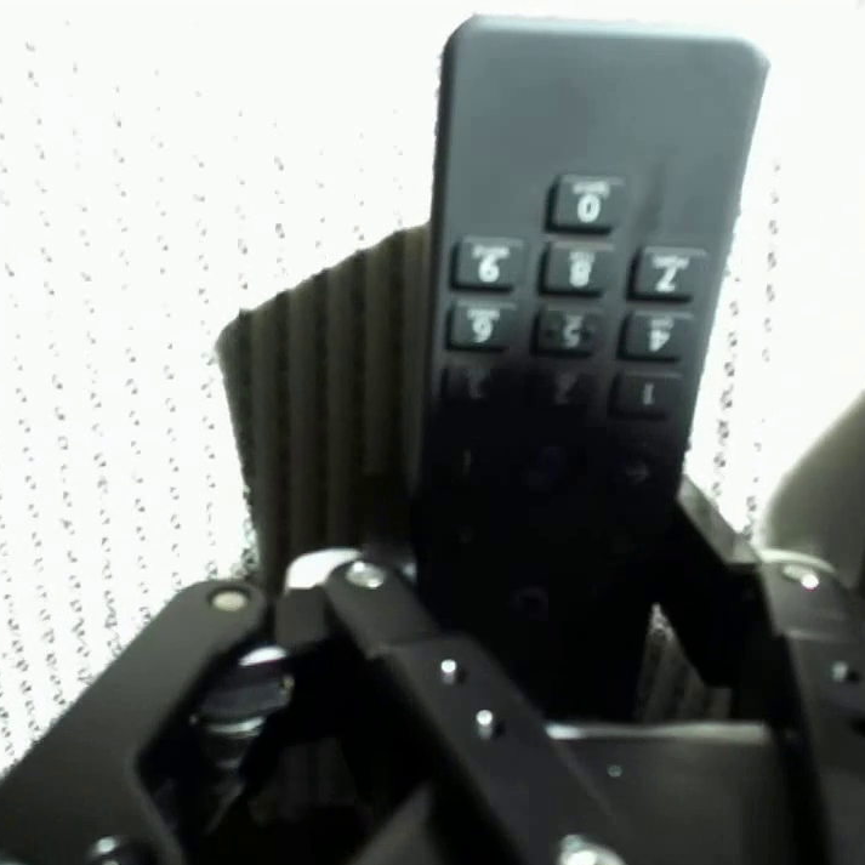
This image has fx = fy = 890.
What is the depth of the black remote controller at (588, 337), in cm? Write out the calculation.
Actual span ≈ 4.4 cm
Opposite edges: (418, 319), (705, 350)
Span in the image = √((705 - 418)² + (350 - 319)²) = 289 px
Distance from the camera = focal length · actual span / span in the image = 890 · 4.4 / 289 = 13.6 cm
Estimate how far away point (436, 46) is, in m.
0.161
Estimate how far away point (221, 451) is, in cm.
17.9
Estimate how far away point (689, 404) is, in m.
0.140
